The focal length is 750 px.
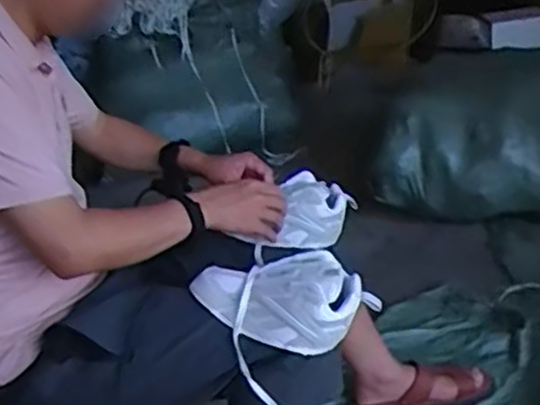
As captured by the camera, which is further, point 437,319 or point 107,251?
point 437,319

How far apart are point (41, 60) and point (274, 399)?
3.481 feet

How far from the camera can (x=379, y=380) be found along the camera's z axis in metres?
1.759

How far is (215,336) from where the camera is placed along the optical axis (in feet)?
4.120

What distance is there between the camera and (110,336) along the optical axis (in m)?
1.372

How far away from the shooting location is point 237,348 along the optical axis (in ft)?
3.977

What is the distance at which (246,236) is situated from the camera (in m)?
1.507

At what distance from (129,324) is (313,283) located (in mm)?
414

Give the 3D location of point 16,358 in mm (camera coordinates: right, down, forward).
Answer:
(-508, 312, 1473)

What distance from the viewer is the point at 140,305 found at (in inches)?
55.49

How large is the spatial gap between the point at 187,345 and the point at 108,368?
195 mm

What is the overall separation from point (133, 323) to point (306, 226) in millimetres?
404

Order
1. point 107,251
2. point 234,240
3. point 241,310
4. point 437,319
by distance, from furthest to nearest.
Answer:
point 437,319, point 234,240, point 107,251, point 241,310

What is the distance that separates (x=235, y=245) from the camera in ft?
5.047

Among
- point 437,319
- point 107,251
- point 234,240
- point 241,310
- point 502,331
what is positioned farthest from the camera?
point 437,319

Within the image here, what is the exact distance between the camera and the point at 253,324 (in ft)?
3.922

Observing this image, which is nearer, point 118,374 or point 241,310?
point 241,310

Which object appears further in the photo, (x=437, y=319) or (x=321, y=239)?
(x=437, y=319)

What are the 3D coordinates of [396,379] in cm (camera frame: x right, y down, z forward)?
(29.7, 41.8, 177.5)

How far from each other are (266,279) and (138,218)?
284 mm

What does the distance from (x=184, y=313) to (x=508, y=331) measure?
43.80 inches

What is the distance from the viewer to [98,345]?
1.367 m

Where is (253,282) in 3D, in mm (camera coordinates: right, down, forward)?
(-27, 133, 1242)
